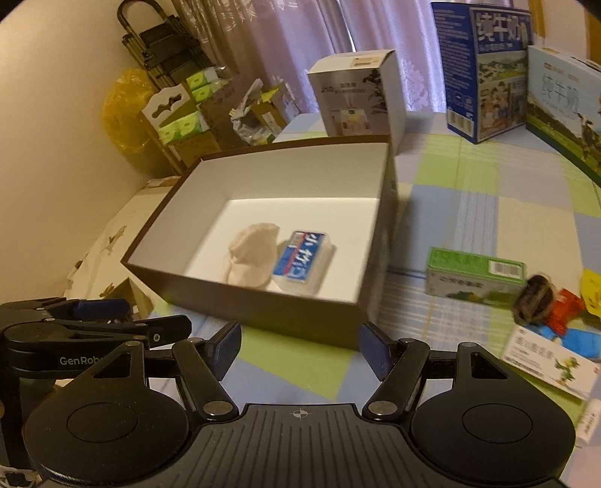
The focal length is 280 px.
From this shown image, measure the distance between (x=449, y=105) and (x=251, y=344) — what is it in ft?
1.785

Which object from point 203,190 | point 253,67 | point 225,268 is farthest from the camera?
point 253,67

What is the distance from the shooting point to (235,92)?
115.2 cm

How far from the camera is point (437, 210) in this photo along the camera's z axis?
36.7 cm

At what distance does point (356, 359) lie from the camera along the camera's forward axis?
0.929 ft

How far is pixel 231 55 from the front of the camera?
4.617 feet

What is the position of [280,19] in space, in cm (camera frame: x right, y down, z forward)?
(-10.7, -129.6, 110.7)

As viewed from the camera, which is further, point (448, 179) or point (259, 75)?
point (259, 75)

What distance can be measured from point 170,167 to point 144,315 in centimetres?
110.0

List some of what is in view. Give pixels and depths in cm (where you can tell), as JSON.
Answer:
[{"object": "blue-labelled clear pack", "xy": [302, 255]}, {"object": "white printed carton", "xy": [548, 360]}, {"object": "white crumpled cloth", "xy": [252, 252], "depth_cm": 35.6}, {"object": "green carton", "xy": [473, 272], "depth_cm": 24.4}]

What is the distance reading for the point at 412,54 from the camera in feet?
3.342

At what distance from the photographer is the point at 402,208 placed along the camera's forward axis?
0.391m

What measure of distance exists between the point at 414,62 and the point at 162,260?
4.592ft

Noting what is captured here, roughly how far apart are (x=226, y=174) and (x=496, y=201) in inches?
17.80

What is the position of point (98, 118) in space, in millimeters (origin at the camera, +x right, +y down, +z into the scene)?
(-1114, -779, 1110)

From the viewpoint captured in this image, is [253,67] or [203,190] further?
[253,67]

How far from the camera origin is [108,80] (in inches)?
41.73

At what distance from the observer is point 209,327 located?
0.369 metres
